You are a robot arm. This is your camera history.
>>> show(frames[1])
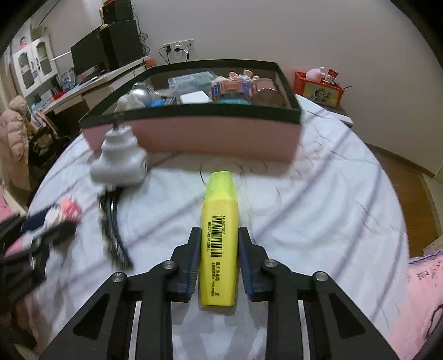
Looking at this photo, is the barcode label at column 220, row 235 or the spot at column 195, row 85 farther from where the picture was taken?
the spot at column 195, row 85
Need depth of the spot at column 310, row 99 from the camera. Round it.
~0.88 m
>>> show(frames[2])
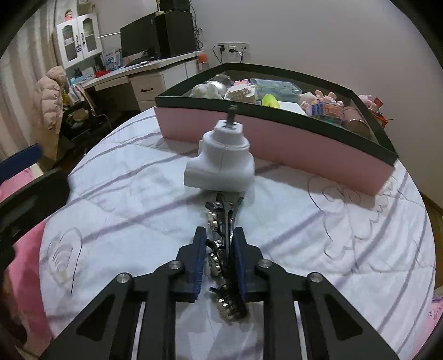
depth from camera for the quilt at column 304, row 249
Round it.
~0.11 m
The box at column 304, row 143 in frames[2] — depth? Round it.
~0.14 m
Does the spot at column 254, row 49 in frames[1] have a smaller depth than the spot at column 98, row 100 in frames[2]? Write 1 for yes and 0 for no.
1
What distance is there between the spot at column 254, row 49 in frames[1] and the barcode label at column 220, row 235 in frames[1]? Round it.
~1.27 m
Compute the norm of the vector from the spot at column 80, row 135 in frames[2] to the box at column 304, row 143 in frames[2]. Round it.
~1.86 m
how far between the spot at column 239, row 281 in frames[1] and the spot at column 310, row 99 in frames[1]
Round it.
~1.17 m
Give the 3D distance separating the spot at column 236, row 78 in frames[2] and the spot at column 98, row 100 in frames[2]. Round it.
~1.89 m
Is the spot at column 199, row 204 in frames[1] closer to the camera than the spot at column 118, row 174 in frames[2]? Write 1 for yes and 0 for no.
1
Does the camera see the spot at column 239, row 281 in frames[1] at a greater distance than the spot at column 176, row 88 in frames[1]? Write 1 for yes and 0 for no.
0
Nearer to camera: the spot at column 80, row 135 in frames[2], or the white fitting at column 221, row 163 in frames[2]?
the white fitting at column 221, row 163 in frames[2]
